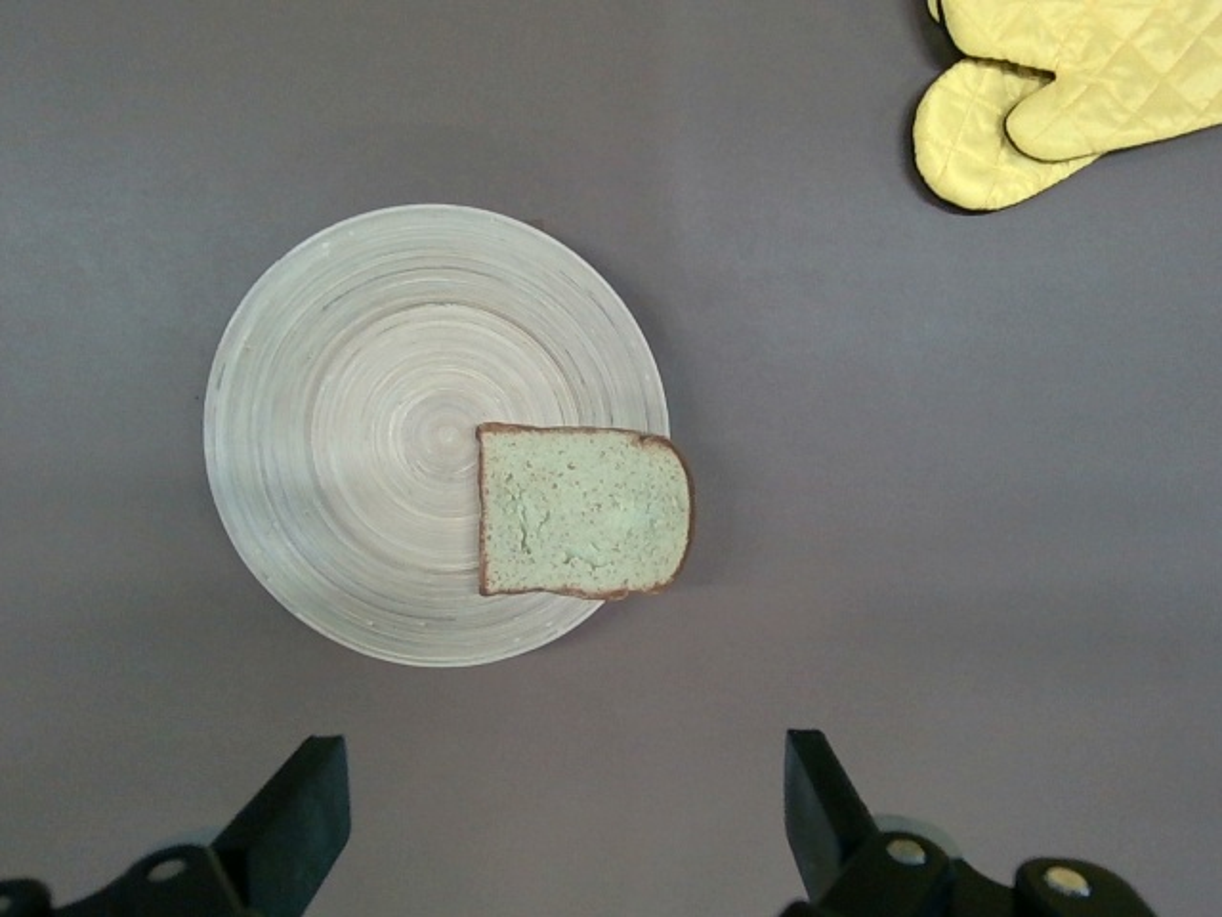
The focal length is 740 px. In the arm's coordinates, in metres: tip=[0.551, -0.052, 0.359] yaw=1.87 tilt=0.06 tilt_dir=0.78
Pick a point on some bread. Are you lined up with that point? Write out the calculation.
Bread: pixel (583, 505)
Spot straight below the gripper: (587, 494)
Gap right in the picture ~ -0.003 m
Gap up in the picture ~ -0.006 m
Picture right, in the arm's axes = (cos(yaw), sin(yaw)) = (cos(1.87), sin(1.87)) = (-0.295, 0.956)
Picture up, in the arm's axes = (-sin(yaw), cos(yaw)) = (-0.956, -0.295)
Move = gap right * picture right + gap up * picture up = -0.003 * (-0.295, 0.956) + (-0.006) * (-0.956, -0.295) = (0.007, -0.001) m
New position = tip + move = (0.551, -0.052) + (0.007, -0.001) = (0.558, -0.053) m
Distance to move = sqrt(0.007**2 + (-0.001)**2) = 0.007 m
Lined up (within 0.02 m)? 0.007 < 0.02, so yes
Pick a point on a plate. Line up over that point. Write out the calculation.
Plate: pixel (413, 325)
Spot straight below the gripper: (587, 494)
Gap right in the picture ~ -0.113 m
Gap up in the picture ~ 0.111 m
Picture right, in the arm's axes = (cos(yaw), sin(yaw)) = (cos(1.87), sin(1.87)) = (-0.295, 0.956)
Picture up, in the arm's axes = (-sin(yaw), cos(yaw)) = (-0.956, -0.295)
Move = gap right * picture right + gap up * picture up = -0.113 * (-0.295, 0.956) + 0.111 * (-0.956, -0.295) = (-0.073, -0.141) m
New position = tip + move = (0.551, -0.052) + (-0.073, -0.141) = (0.478, -0.193) m
Distance to move = sqrt((-0.073)**2 + (-0.141)**2) = 0.159 m
Lined up before the move (within 0.02 m)? 0.159 >= 0.02, so no
